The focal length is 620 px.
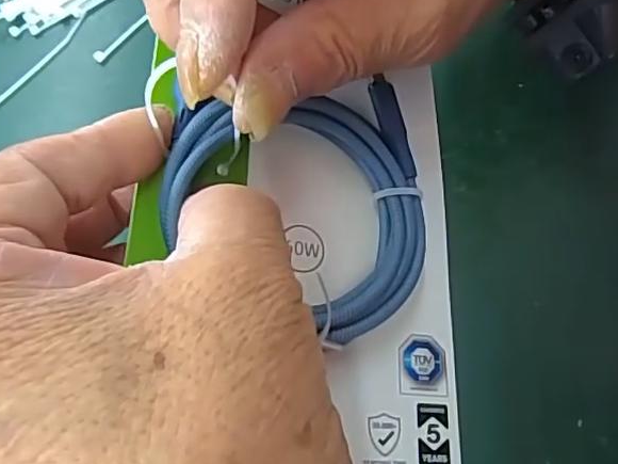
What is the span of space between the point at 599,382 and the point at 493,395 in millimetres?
43

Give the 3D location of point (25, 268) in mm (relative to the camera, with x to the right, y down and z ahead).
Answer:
(-52, 6, 116)

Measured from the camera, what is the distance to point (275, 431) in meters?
0.101

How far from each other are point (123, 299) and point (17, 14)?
282mm

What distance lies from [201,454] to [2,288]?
0.158 feet

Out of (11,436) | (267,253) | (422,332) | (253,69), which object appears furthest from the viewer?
(422,332)

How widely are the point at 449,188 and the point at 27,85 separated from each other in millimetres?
219

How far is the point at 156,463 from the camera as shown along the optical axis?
94mm

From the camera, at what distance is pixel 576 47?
241mm

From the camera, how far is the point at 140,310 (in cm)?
11.2

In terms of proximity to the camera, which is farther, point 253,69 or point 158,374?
point 253,69

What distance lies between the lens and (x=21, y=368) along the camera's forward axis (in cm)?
10.2

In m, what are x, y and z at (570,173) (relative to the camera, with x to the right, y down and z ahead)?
(0.123, -0.028, 0.287)

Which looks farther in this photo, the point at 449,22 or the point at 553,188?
the point at 553,188

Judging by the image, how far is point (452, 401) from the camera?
18.5cm

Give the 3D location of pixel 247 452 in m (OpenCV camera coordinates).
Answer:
(-0.009, 0.034, 0.097)

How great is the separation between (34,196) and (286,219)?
0.258ft

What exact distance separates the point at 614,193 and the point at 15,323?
26.0cm

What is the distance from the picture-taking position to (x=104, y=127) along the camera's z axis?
151mm

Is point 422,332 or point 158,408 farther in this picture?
point 422,332

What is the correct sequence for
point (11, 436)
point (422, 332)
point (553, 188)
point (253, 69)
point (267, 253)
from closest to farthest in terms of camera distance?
point (11, 436)
point (267, 253)
point (253, 69)
point (422, 332)
point (553, 188)

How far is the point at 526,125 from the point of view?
11.81 inches

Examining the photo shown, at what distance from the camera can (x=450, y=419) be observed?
184mm
